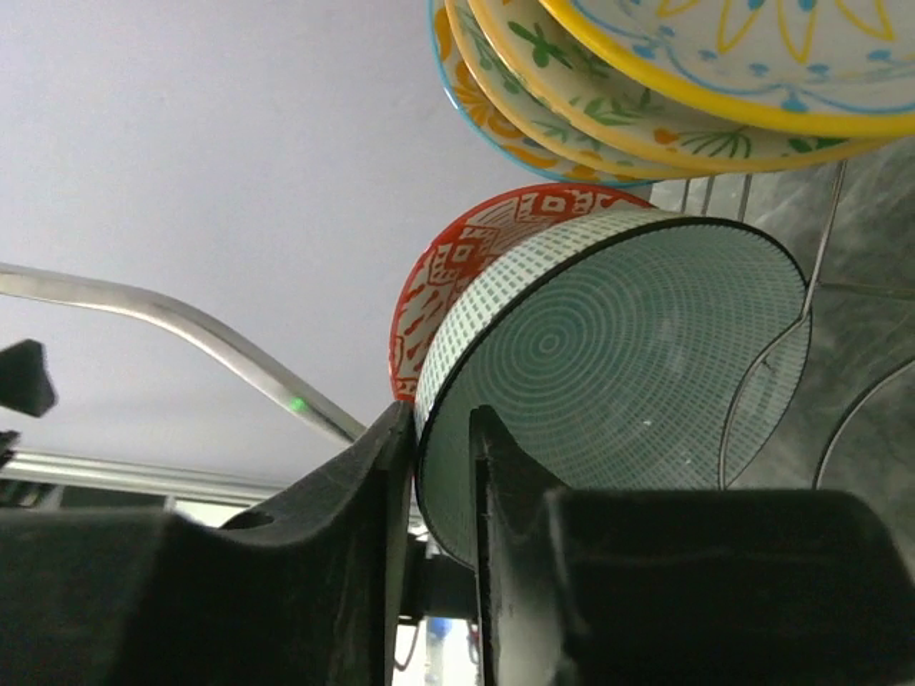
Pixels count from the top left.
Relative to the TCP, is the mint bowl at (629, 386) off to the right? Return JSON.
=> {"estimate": true}
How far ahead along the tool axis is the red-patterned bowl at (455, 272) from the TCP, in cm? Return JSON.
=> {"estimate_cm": 6.3}
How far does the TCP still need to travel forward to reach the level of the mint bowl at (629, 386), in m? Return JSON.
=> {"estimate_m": 0.025}
